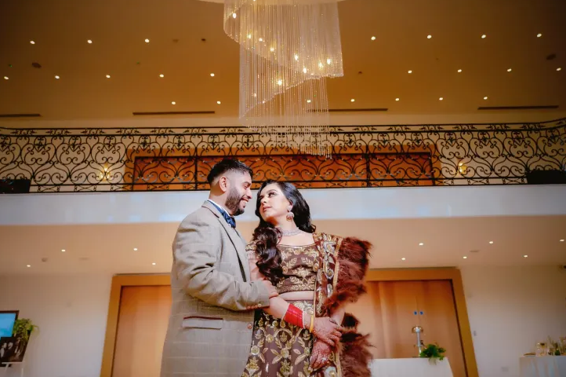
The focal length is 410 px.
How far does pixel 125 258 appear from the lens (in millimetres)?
8852

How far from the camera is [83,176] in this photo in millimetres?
10352

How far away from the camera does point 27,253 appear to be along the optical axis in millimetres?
8162

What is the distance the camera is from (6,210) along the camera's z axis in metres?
6.77

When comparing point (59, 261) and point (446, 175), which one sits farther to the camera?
point (446, 175)

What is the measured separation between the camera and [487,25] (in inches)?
316

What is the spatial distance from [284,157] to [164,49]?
3863 millimetres

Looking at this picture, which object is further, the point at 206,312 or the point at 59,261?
the point at 59,261

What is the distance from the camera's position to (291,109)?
546 centimetres

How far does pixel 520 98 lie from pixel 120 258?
10.5 m

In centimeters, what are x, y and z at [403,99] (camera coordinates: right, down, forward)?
(310, -230, 1052)

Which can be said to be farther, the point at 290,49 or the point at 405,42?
the point at 405,42

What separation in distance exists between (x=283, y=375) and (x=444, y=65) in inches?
356

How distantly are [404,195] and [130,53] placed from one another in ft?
20.5

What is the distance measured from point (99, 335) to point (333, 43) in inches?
344

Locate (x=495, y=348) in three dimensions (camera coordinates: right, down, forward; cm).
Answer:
(506, 379, 969)

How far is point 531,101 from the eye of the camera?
10.6m

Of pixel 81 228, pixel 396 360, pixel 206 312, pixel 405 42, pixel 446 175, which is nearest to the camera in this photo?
pixel 206 312

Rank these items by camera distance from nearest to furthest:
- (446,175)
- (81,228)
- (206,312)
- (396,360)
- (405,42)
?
(206,312), (396,360), (81,228), (405,42), (446,175)

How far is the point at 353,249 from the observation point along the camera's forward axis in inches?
77.0

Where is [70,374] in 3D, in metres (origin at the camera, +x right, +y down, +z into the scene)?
(-4.87, 4.26, 9.20)

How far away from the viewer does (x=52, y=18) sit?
7507 mm

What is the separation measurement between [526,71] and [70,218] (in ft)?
33.0
